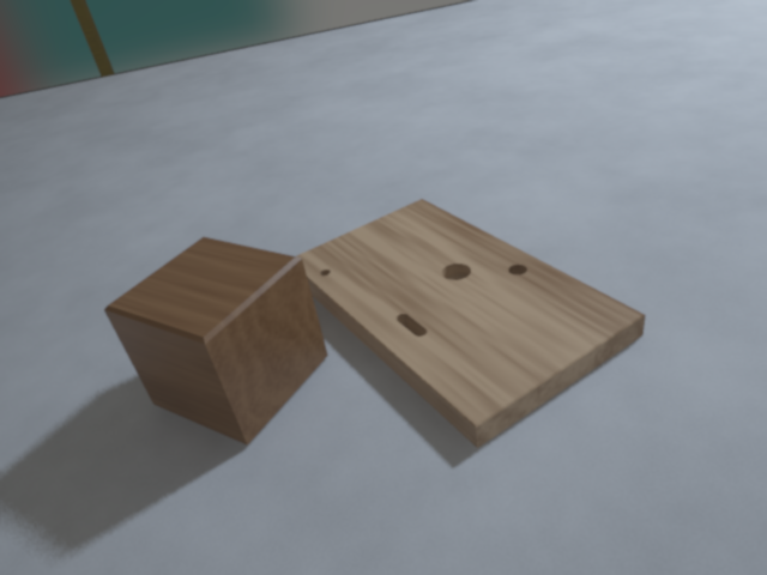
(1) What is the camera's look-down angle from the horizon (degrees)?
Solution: Roughly 35 deg.
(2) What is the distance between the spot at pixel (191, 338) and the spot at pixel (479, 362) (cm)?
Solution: Roughly 9.9 cm.
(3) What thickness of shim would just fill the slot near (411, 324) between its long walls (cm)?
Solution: Roughly 0.5 cm.
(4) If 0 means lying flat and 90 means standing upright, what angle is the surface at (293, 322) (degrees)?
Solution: Roughly 90 deg.
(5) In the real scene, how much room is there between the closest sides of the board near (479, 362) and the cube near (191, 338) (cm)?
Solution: Roughly 1.6 cm.
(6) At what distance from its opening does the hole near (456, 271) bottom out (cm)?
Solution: Roughly 0.6 cm.
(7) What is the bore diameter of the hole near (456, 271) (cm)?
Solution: Roughly 1.3 cm.
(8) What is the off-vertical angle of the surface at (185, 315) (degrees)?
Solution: Roughly 90 deg.
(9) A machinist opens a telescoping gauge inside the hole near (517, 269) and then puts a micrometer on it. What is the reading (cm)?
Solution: Roughly 0.8 cm.
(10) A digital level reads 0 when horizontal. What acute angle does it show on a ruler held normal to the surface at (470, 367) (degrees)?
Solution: Roughly 90 deg.
